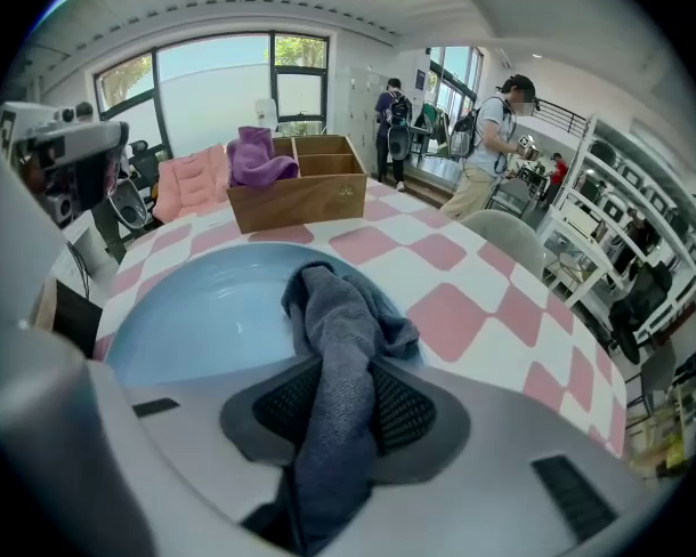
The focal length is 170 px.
Between the purple cloth near (258, 156) and the dark grey cloth near (344, 328), how far is it in inches? Round it.
Answer:
Approximately 9in.
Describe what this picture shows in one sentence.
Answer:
A gripper holds a dark grey-blue cloth over a light blue round dish on a pink and white checkered table, with a wooden divided box holding a purple cloth behind it and people in the room beyond.
Estimate how far from the lens the light blue plate near (194, 316) is. (in inches) Round it.
Answer:
Approximately 5in.
Hey, which is nearer the camera, the purple cloth near (258, 156) or the dark grey cloth near (344, 328)?
Answer:
The dark grey cloth.
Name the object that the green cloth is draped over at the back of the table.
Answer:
The cloth there is purple, and it's on a wooden divided box.
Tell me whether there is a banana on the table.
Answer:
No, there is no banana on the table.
